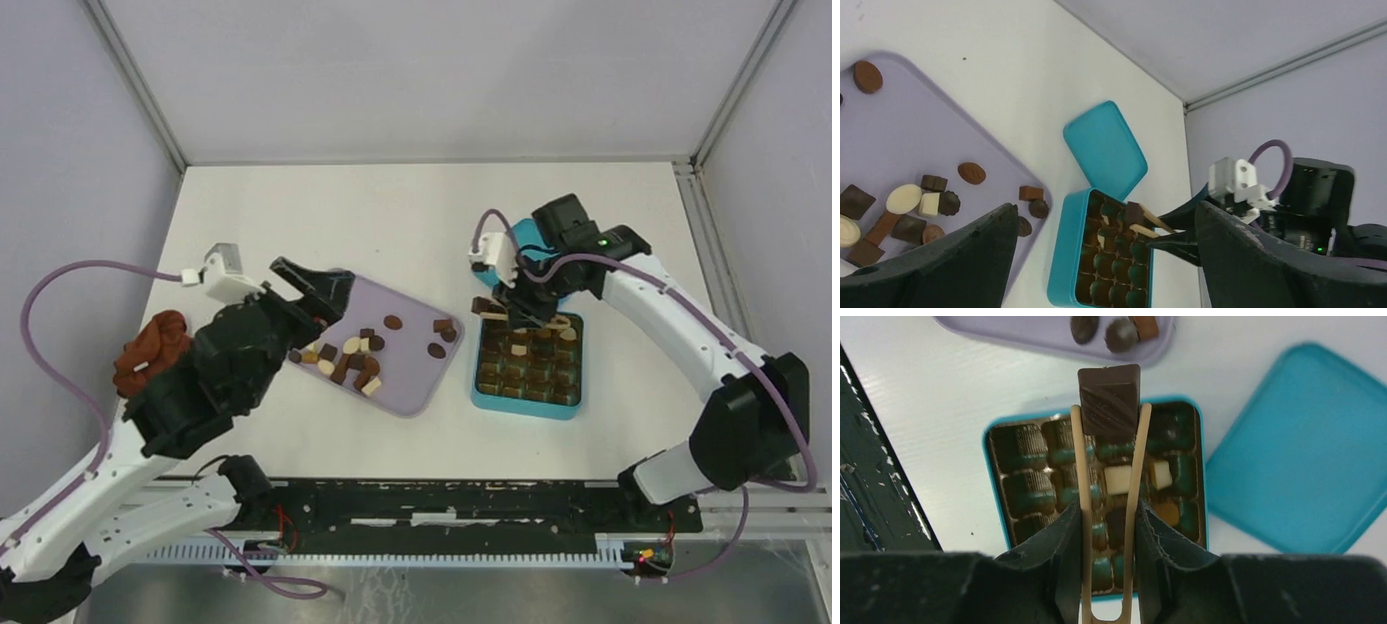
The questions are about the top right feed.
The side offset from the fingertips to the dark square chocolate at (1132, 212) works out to 3.2 cm to the right.
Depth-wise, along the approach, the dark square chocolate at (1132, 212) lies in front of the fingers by 12.9 cm.
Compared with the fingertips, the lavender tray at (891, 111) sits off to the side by 25.4 cm to the left.
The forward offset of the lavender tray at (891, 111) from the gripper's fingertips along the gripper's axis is 20.8 cm.
